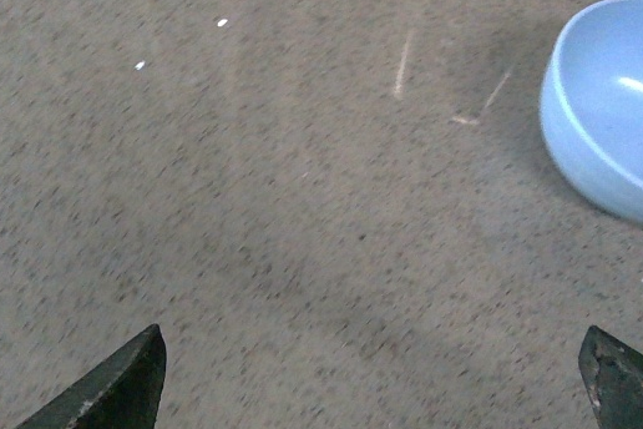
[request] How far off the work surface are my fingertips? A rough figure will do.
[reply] 13cm.
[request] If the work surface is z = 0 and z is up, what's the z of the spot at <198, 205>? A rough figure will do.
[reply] 0cm.
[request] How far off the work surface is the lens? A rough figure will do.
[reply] 23cm.
